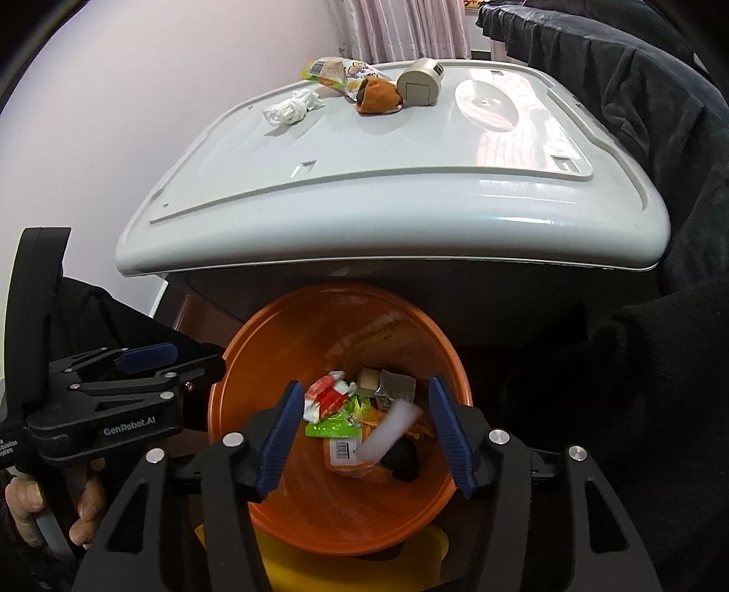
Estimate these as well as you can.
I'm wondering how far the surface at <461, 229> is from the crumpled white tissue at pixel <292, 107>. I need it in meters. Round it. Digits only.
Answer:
0.30
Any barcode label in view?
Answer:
Yes.
